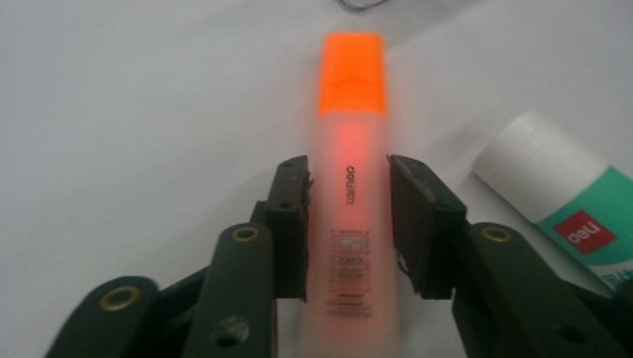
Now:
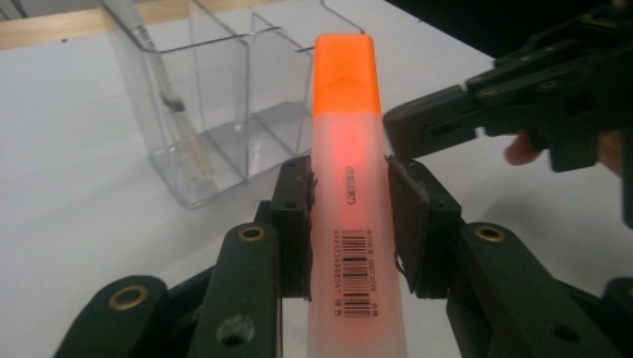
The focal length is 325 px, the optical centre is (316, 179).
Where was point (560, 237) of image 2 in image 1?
out of view
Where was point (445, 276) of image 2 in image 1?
on the gripper
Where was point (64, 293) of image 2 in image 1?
[238, 91]
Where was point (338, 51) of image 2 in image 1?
moved
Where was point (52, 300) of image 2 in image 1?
[228, 97]
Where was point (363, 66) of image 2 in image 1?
moved
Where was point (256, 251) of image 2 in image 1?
on the gripper
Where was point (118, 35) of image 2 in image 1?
out of view
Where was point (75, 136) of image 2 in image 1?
out of view
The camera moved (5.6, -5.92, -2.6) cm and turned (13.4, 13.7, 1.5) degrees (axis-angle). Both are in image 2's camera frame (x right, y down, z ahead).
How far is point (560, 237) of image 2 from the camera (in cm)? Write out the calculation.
Match in image 1: out of view, so can't triangulate
Estimated depth ≈ 22.6 cm
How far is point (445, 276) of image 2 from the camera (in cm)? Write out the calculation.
Match in image 1: it moves with the camera, so can't triangulate
Estimated depth ≈ 7.8 cm
